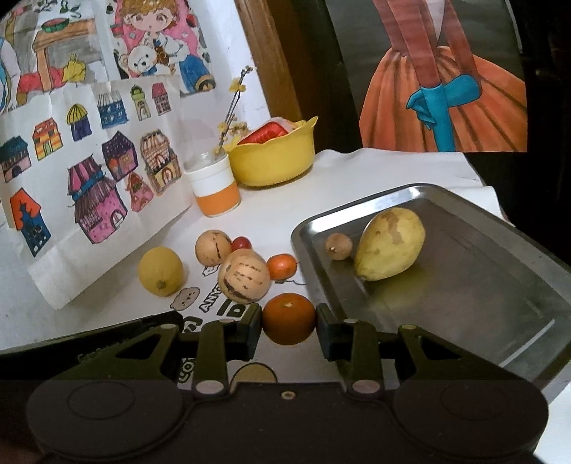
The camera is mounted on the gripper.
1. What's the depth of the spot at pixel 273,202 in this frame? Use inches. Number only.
17.7
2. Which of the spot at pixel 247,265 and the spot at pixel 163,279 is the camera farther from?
spot at pixel 163,279
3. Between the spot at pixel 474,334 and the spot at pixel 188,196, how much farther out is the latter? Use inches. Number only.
12.5
